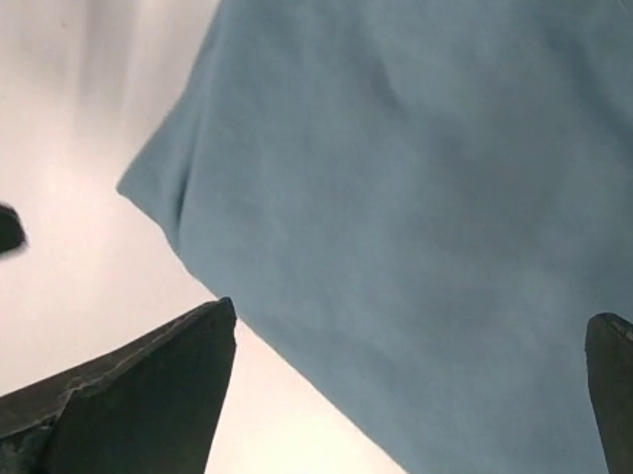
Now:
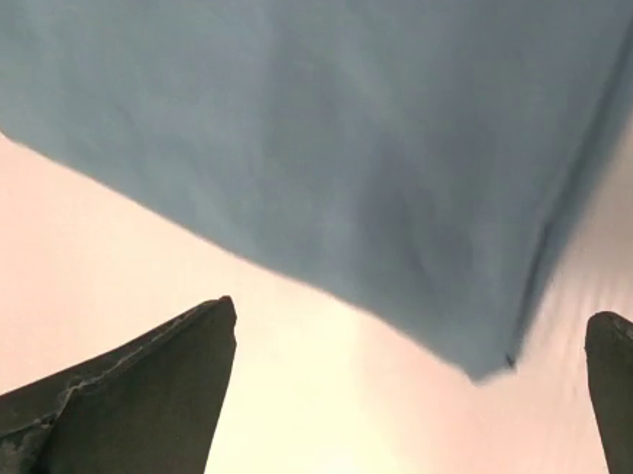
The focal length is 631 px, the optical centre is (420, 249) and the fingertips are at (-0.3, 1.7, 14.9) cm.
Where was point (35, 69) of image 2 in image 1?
[250, 245]
